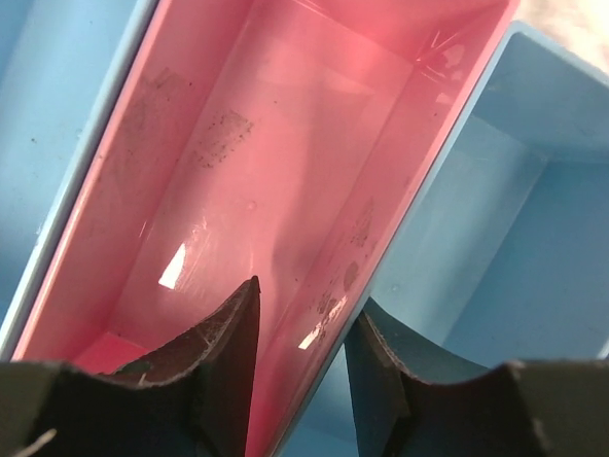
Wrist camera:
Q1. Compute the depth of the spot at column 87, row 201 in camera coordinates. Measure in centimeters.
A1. 10.6

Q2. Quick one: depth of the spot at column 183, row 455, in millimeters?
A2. 61

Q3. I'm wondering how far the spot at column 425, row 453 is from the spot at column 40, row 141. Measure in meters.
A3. 0.183

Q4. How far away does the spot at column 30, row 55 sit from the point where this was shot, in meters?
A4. 0.167

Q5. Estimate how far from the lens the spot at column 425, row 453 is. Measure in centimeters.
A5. 5.8

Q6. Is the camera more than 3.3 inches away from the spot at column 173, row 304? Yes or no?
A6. yes

